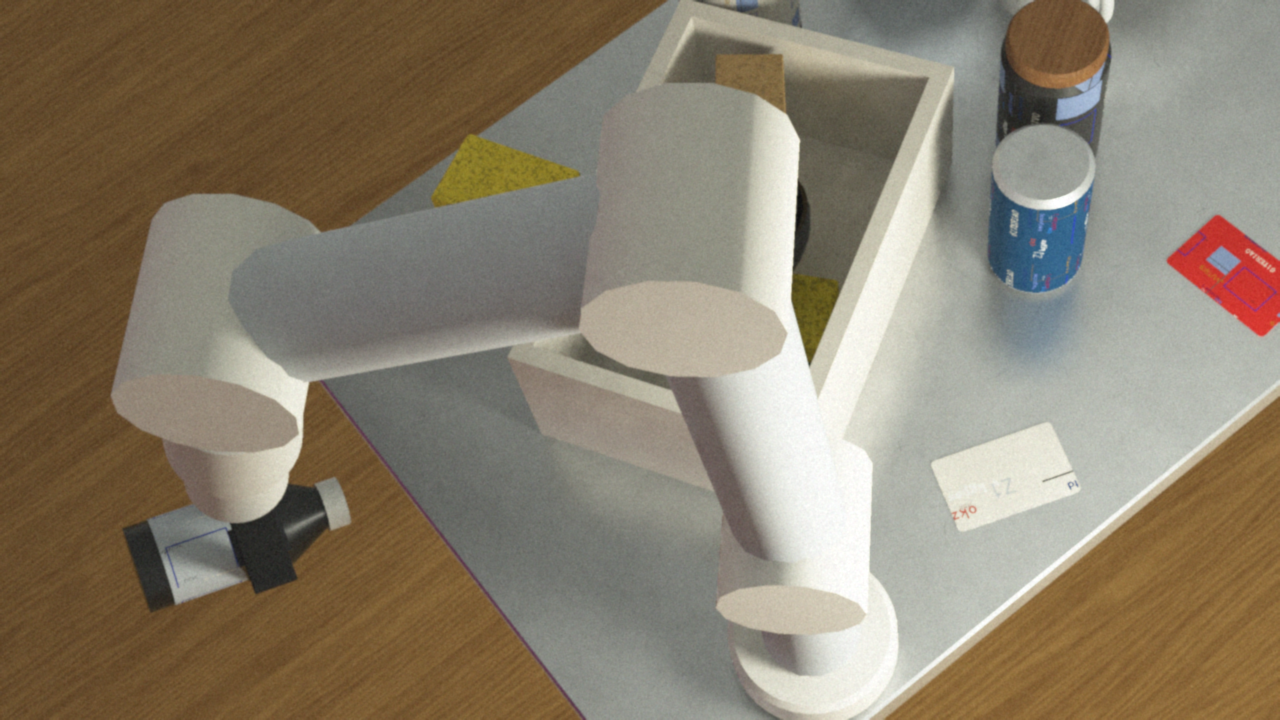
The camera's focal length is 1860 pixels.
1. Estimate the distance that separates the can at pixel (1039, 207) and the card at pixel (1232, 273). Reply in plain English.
The can at pixel (1039, 207) and the card at pixel (1232, 273) are 0.18 m apart.
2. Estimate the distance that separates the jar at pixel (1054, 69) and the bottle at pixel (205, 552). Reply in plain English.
The jar at pixel (1054, 69) and the bottle at pixel (205, 552) are 0.62 m apart.
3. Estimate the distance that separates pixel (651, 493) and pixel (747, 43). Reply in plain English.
Pixel (651, 493) and pixel (747, 43) are 0.32 m apart.
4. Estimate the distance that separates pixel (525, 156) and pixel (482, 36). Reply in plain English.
Pixel (525, 156) and pixel (482, 36) are 1.09 m apart.
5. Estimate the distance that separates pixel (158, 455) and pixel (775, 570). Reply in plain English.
Pixel (158, 455) and pixel (775, 570) are 1.39 m apart.
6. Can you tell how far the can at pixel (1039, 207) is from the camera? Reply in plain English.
In this image, the depth of the can at pixel (1039, 207) is roughly 1.20 m.
